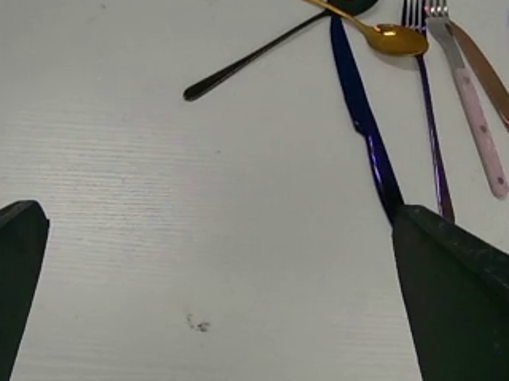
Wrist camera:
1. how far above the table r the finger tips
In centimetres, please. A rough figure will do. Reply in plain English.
I'd estimate 30 cm.
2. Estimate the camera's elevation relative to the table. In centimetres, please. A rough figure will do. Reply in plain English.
The camera is at 44 cm.
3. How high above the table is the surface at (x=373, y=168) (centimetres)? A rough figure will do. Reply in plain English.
It's 0 cm up.
